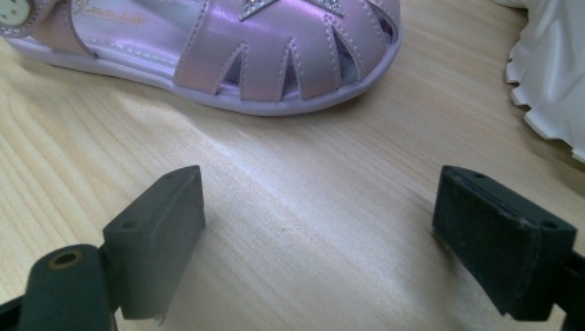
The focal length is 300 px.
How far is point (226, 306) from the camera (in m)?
0.09
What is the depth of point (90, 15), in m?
0.13
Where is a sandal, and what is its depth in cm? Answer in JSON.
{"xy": [253, 57], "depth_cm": 10.4}
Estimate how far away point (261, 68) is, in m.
0.11
